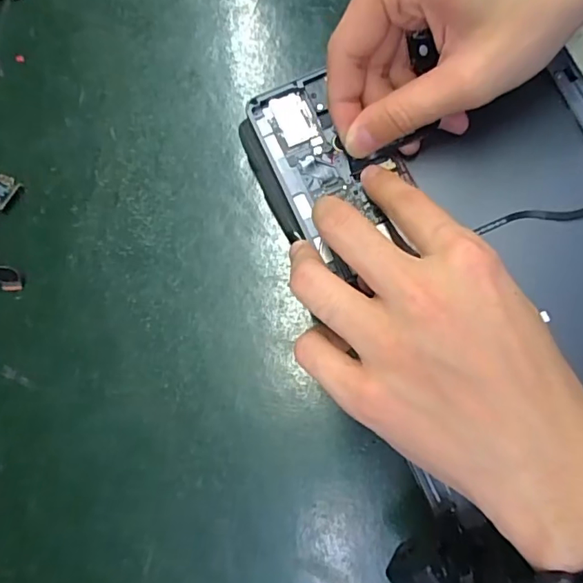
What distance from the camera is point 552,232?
255mm

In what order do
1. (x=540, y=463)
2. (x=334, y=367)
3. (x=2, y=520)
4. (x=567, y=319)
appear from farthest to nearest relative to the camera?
(x=2, y=520)
(x=567, y=319)
(x=334, y=367)
(x=540, y=463)

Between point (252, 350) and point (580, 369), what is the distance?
16.3cm

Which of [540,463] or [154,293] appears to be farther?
[154,293]

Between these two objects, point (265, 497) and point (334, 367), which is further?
point (265, 497)

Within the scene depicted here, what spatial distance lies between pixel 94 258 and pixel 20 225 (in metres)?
0.049

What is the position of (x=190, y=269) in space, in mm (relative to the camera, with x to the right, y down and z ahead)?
(-56, -12, 293)

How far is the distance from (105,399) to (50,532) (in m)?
0.070

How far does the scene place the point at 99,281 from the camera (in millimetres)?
295

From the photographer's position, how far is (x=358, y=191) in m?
0.266

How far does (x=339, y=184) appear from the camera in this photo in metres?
0.268

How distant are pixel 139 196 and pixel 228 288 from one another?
0.249 ft

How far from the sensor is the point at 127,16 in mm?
328

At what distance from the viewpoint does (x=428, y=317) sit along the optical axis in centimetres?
18.2

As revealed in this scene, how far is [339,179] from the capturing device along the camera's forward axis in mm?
269

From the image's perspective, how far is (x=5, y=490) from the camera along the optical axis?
275mm

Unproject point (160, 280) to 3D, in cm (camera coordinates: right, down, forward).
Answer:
(-7.2, -0.6, 29.3)

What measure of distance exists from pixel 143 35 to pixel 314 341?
23.3cm

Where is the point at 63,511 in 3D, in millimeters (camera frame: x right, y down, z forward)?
(-116, 112, 272)

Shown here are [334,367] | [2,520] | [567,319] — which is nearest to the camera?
[334,367]

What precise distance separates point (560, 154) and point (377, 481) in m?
0.196

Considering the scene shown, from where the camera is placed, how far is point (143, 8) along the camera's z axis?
0.329 meters
